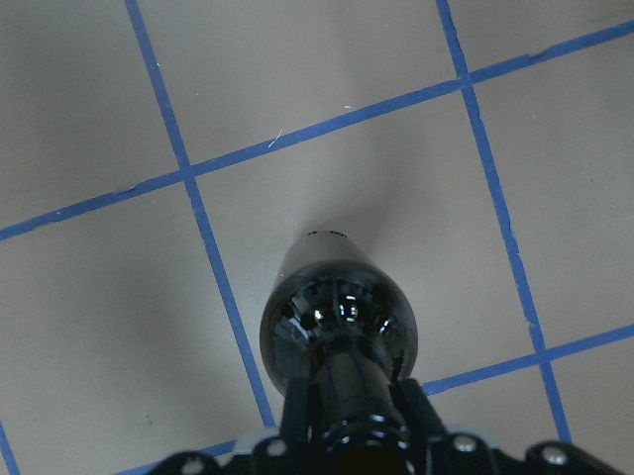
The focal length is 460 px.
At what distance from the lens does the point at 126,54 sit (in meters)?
0.38

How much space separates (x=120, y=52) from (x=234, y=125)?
11.2 cm

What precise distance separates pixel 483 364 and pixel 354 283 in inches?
9.57

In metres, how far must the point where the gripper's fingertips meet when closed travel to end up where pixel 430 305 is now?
0.24

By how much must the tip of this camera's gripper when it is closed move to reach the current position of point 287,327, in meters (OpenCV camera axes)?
(-0.026, -0.020, 0.036)

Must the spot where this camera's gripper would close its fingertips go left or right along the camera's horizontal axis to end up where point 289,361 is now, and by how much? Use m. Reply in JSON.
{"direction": "left", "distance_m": 0.025}

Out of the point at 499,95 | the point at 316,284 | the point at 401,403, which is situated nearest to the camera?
the point at 401,403

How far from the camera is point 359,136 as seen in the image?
0.38 m

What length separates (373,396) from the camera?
0.13m

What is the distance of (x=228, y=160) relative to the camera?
0.38 m

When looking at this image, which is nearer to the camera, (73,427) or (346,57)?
(346,57)

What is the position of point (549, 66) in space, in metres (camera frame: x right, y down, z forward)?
(0.181, -0.135, 0.366)

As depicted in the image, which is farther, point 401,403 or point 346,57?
point 346,57

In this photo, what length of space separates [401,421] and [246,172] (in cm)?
29.0

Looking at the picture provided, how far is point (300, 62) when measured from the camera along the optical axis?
0.37m

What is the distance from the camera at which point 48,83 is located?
38.4cm

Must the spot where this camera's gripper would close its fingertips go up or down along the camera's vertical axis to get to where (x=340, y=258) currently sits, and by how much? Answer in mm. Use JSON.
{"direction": "up", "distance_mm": 48}

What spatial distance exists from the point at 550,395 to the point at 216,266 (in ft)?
1.00

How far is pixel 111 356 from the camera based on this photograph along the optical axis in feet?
1.32

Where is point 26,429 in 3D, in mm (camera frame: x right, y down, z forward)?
(-269, 177, 411)

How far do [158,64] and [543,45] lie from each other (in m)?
0.31

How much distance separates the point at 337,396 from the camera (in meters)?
0.14

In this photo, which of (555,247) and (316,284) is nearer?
(316,284)

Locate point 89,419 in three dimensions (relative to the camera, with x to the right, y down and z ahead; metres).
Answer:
(-0.208, 0.165, 0.407)

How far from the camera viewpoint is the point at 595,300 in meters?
0.38

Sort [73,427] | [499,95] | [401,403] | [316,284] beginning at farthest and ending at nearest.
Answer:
[73,427]
[499,95]
[316,284]
[401,403]

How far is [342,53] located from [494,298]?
238 mm
